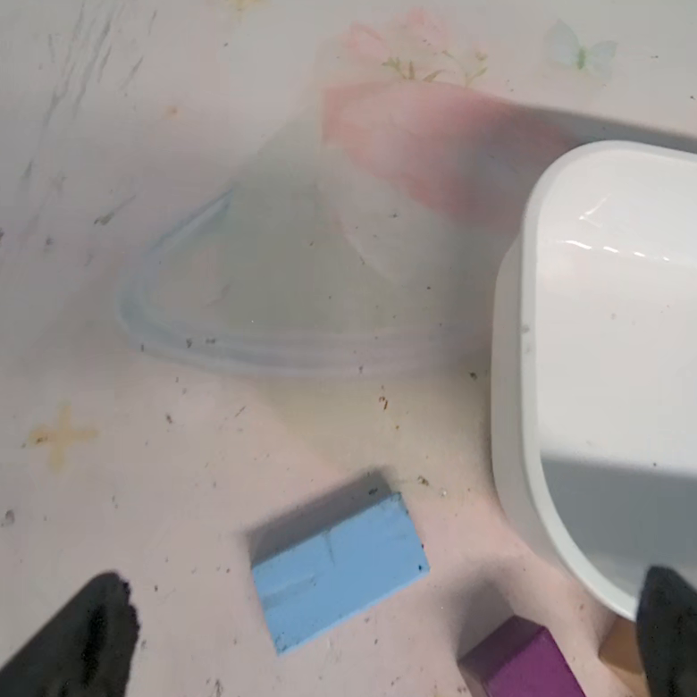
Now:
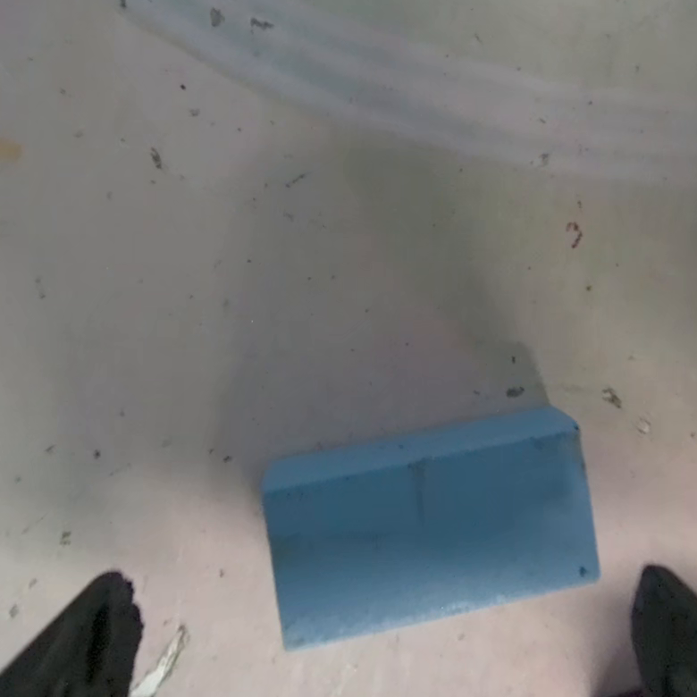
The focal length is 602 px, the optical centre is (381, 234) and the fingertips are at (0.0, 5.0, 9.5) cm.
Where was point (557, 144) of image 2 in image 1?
[365, 361]
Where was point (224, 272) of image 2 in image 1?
[211, 467]
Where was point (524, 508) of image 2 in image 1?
[383, 542]
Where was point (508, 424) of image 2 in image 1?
[370, 506]
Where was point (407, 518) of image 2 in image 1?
[327, 565]
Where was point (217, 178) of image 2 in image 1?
[201, 420]
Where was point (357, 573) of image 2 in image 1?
[307, 602]
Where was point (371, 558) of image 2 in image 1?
[313, 592]
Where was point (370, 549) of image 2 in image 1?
[311, 587]
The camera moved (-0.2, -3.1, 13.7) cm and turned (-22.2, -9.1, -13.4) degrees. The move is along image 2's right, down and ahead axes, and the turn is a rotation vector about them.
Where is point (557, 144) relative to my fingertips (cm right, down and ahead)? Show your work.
Same point in image 1: (365, 361)
Lens distortion: small
With the camera's turn undone = (365, 361) rotated by (22.2, 9.1, 13.4) degrees = (460, 131)
Disparity in x = 460 − 557 = -97 px
Pixels from centre = 460 − 381 = 79 px
Depth = (focal length × move right − pixels from centre × move ahead) ÷ disparity = (602 × (-0.2) − 79 × 13.7) ÷ (-97) = (-120.4 − 1082.3) ÷ (-97) = -1202.7 ÷ (-97) = 12.4 cm
Right of the camera = (x − centre x) × depth ÷ focal length = (557 − 381) × 12.4 ÷ 602 = 3.6 cm
Down from the camera = (y − centre y) × depth ÷ focal length = (144 − 234) × 12.4 ÷ 602 = -1.9 cm
From the fingertips = (right, down, depth) − fingertips = (3.6, -1.9, 12.4) − (0.0, 5.0, 9.5) = (3.6, -6.9, 2.9) cm
Would closing now pinch that exact spot? no
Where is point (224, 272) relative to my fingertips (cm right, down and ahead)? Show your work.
Same point in image 1: (211, 467)
Lens distortion: small, but non-square pixels can throw off triangulation
Depth ≈ 12.4 cm
Right of the camera = (x − centre x) × depth ÷ focal length = (224 − 381) × 12.4 ÷ 602 = -3.2 cm
Down from the camera = (y − centre y) × depth ÷ focal length = (272 − 234) × 12.4 ÷ 602 = 0.8 cm
From the fingertips = (right, down, depth) − fingertips = (-3.2, 0.8, 12.4) − (0.0, 5.0, 9.5) = (-3.2, -4.2, 2.9) cm
Would closing now pinch that exact spot? no
